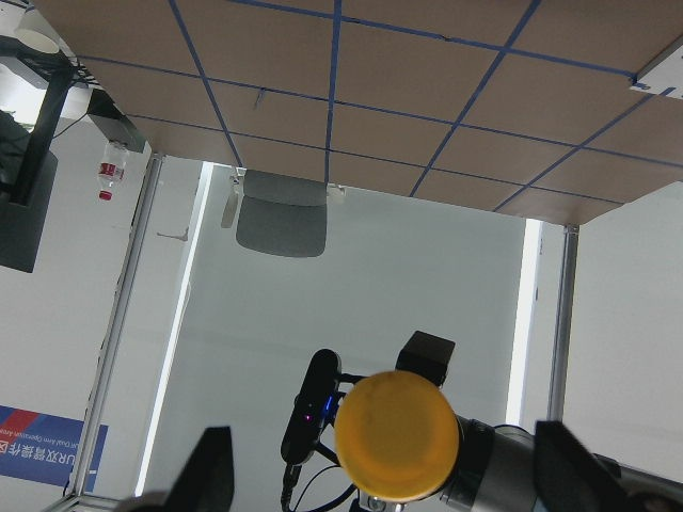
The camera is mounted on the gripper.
the cap at column 397, row 433 depth along approach from the fingertips (cm) ... 5.3
sideways offset of the cap at column 397, row 433 from fingertips (cm; positive means right) ... +1.1
